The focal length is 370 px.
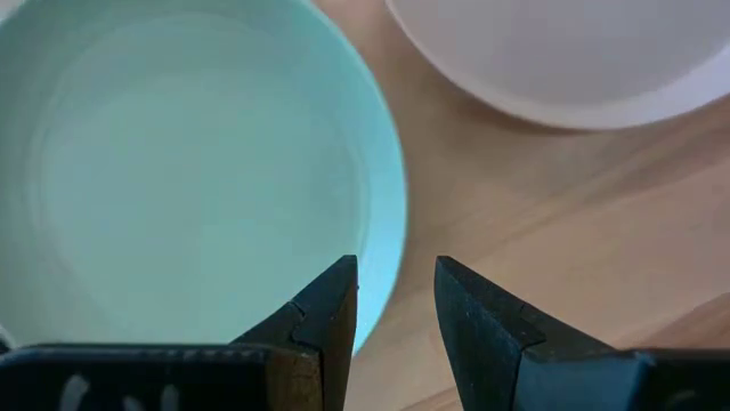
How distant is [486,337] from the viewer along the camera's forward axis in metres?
0.072

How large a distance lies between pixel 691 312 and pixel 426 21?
183mm

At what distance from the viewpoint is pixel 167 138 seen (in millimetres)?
178

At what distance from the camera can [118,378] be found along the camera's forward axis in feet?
0.116

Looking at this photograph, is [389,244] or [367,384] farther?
[367,384]

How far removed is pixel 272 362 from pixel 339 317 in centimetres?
3.5

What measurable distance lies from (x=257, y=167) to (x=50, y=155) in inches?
4.18

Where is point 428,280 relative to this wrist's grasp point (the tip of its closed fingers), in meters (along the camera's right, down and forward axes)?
(0.019, 0.015, 0.069)

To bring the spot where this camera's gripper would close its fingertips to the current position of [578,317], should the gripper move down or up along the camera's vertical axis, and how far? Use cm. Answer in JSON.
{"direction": "down", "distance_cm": 3.3}

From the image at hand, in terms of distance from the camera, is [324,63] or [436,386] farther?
[436,386]

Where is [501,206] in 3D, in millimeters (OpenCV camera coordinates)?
(62, -1, 172)

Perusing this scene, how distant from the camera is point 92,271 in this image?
7.46 inches

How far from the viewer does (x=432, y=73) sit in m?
0.166

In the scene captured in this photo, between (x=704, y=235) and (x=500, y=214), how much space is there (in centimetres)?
9.3

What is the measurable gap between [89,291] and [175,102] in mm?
109

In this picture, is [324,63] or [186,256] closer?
[324,63]

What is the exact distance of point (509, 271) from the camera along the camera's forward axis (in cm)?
17.5

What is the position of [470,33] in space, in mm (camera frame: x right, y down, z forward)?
(46, -77, 162)

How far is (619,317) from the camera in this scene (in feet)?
0.572

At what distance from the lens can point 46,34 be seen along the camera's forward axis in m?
0.155

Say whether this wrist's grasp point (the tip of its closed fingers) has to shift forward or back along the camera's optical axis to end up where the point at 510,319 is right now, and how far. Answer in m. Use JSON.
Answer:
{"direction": "back", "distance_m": 0.041}

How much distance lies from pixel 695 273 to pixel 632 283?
28 mm

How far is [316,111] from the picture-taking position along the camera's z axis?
17.2cm

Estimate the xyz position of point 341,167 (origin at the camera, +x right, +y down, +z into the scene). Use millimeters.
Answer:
(-12, -19, 174)

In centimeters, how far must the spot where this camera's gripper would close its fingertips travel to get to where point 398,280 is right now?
7.2
